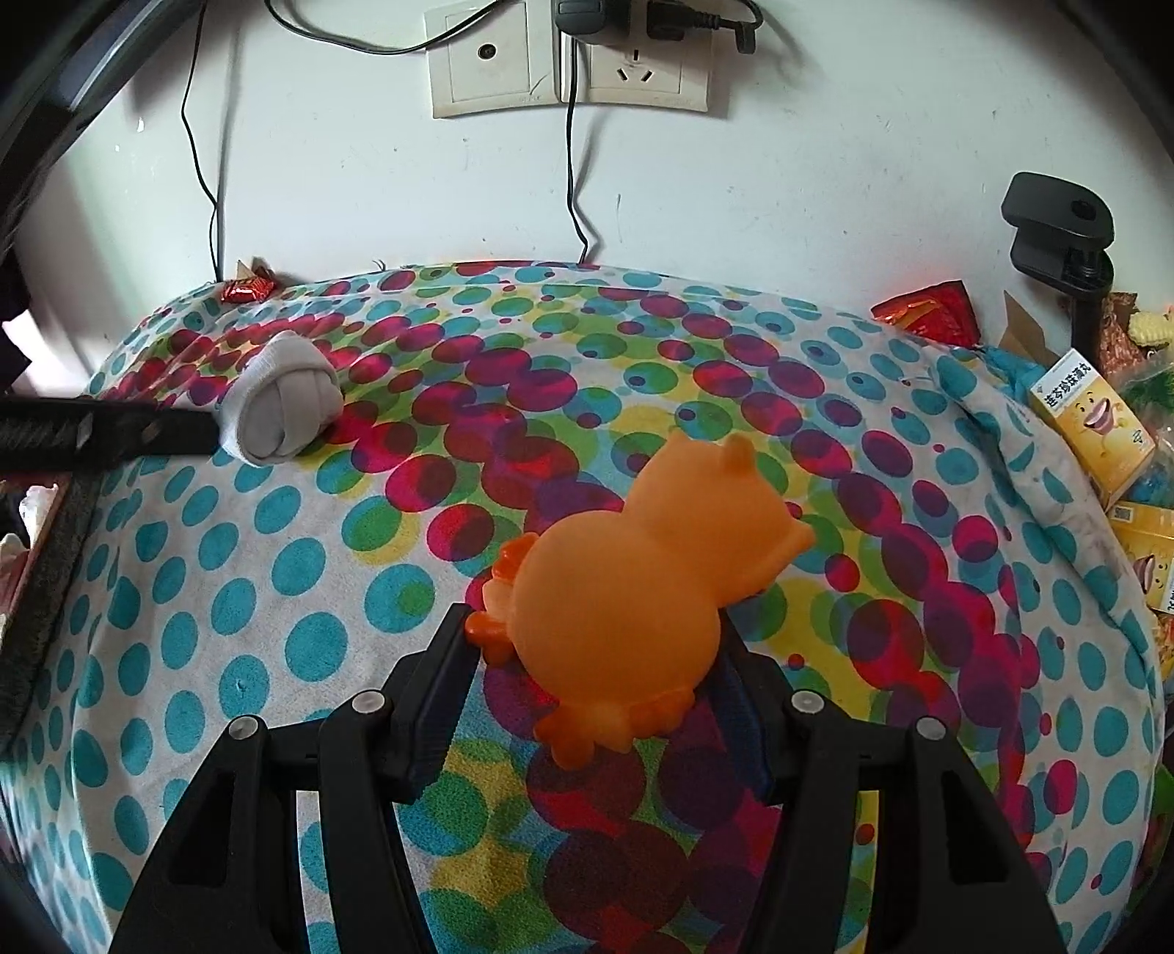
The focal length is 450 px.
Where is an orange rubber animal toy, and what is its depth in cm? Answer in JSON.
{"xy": [605, 604], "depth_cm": 8.7}
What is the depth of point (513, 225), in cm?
26.5
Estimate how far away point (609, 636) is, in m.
0.086
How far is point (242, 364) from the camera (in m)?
0.235
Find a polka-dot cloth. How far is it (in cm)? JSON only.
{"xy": [963, 584], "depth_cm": 12.6}
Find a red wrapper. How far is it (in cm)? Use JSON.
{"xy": [939, 312], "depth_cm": 21.8}
